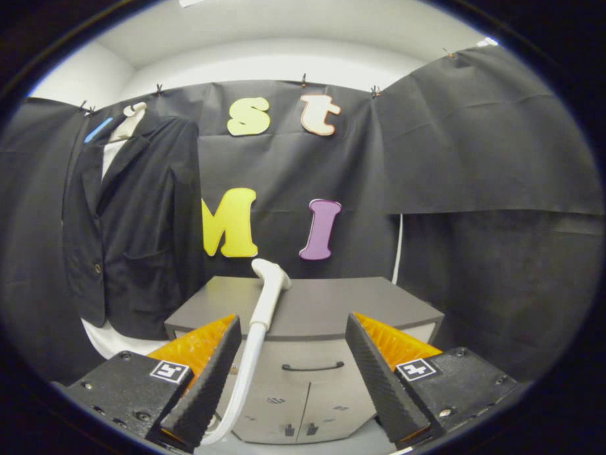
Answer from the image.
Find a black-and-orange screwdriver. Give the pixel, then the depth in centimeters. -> I'd need a view that shows the black-and-orange screwdriver, and this one doesn't.
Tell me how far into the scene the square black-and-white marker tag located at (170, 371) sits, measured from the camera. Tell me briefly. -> Depth: 5.3 centimetres.
